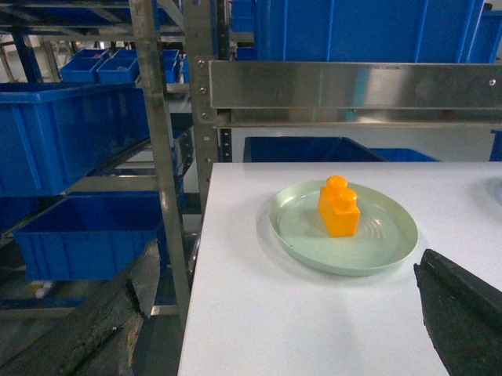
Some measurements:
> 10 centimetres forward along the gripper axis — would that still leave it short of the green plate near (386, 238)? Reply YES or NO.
YES.
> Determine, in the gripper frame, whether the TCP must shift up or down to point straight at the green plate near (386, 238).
Down.
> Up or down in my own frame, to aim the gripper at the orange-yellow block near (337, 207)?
Down.
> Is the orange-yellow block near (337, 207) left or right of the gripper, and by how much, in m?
0.084 metres right.
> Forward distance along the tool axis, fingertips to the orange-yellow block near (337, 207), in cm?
23.8 centimetres.
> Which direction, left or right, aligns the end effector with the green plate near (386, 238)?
Right.
